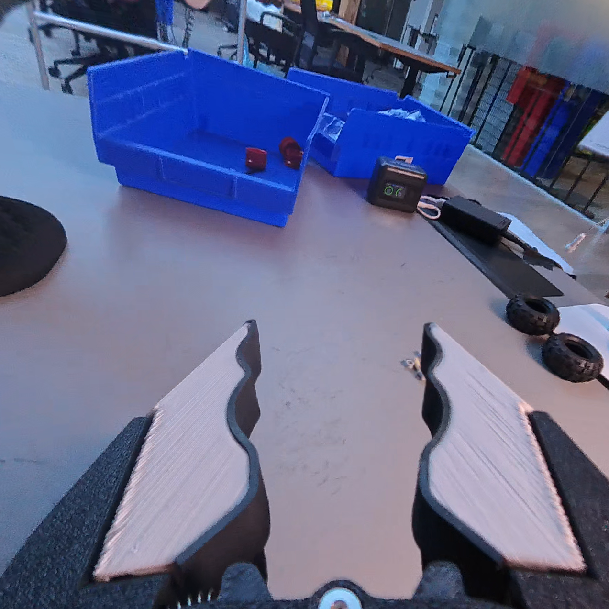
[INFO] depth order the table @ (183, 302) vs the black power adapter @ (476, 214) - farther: the black power adapter
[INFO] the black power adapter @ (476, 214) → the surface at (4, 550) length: 64.2 cm
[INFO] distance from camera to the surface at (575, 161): 443.1 cm
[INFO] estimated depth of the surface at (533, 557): 5.3 cm
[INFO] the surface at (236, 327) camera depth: 31.8 cm
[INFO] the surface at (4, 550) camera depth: 16.7 cm
